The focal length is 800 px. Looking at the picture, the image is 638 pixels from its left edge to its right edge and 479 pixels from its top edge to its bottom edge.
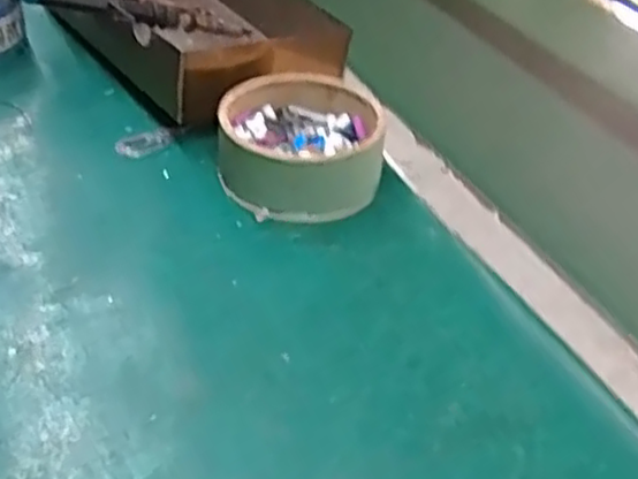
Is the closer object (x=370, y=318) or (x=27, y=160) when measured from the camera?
(x=370, y=318)

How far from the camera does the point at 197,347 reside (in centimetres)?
46.8

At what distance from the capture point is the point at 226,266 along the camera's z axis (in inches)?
20.88

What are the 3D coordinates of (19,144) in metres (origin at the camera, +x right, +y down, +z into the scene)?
(-0.238, -0.075, 0.626)

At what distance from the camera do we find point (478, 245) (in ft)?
1.827

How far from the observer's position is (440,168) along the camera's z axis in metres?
0.631

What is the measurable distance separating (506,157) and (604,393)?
610mm

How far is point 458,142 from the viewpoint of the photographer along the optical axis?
3.650ft

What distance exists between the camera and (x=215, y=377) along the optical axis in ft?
1.472

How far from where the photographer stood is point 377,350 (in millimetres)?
476

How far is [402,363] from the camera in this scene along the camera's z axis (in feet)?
1.534

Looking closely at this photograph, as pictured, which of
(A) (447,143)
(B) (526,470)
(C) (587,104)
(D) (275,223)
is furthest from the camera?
(A) (447,143)

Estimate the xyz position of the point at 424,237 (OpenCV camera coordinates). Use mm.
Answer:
(74, -1, 561)

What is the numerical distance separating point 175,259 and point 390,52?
0.768 meters

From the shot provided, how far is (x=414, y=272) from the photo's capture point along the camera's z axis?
53.4 cm

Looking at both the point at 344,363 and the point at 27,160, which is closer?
the point at 344,363

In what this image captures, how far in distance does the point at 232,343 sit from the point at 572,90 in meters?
0.503

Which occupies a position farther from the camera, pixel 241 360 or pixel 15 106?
pixel 15 106

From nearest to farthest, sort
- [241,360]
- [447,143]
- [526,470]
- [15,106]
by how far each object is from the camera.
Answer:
1. [526,470]
2. [241,360]
3. [15,106]
4. [447,143]

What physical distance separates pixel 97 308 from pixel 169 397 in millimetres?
86

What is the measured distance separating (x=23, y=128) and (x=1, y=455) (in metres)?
0.348

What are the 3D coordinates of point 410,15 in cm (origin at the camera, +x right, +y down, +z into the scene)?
(13.1, -32.1, 114.2)
